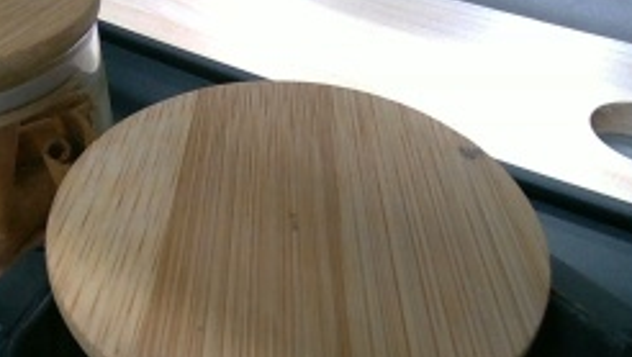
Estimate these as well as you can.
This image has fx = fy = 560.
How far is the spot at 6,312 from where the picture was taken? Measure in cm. 6.7
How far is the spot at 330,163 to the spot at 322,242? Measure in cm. 1.7
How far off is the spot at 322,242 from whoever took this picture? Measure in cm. 7.4
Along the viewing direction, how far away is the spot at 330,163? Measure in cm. 8.7
